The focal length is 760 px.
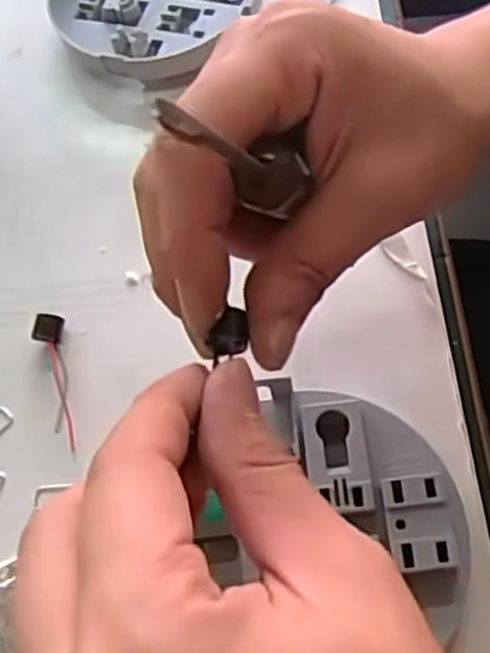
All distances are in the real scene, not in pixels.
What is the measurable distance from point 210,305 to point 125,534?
0.068 meters

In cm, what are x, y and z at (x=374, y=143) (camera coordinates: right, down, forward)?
(3.5, -5.0, 20.2)

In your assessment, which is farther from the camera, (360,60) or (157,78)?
(157,78)

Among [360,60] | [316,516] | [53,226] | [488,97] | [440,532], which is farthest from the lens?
[53,226]

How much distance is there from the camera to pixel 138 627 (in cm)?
13.2

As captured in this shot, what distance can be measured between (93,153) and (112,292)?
0.237ft

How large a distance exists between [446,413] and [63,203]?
0.617 feet

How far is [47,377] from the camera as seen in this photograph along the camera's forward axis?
1.021 feet

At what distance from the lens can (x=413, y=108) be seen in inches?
8.04

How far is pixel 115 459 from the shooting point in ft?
0.537

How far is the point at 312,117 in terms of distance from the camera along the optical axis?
0.199 meters

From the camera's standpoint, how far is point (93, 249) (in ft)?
1.087

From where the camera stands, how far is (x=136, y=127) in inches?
14.06

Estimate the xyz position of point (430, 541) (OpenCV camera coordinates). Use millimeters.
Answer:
(60, 69, 249)

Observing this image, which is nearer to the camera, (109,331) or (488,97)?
(488,97)

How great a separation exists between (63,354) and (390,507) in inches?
5.57

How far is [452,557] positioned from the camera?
24.6 cm

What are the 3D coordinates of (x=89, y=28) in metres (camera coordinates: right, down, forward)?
(-0.077, -0.149, 0.374)

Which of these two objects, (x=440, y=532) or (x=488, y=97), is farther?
(x=440, y=532)

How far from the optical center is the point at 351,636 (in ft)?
0.482

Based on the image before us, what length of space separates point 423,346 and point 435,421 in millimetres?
30

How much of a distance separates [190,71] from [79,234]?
94 mm

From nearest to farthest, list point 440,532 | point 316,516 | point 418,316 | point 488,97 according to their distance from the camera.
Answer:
point 316,516 < point 488,97 < point 440,532 < point 418,316
